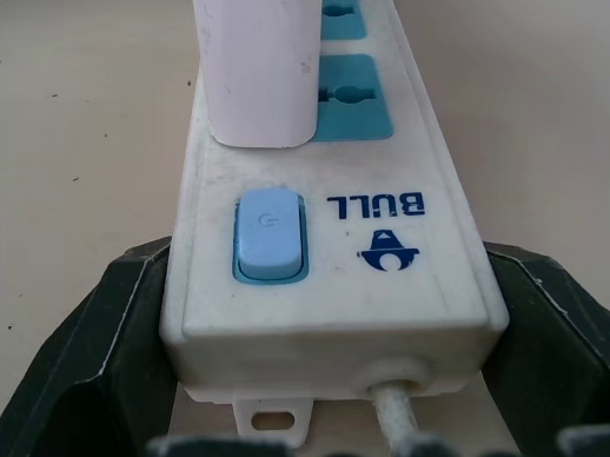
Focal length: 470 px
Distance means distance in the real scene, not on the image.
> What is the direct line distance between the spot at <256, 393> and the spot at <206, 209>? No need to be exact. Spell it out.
Three centimetres
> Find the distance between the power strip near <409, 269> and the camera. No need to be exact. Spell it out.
Eight centimetres
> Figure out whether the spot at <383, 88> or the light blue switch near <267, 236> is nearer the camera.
The light blue switch near <267, 236>
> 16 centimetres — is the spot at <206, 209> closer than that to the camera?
Yes
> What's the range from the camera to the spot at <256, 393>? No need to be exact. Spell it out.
Eight centimetres
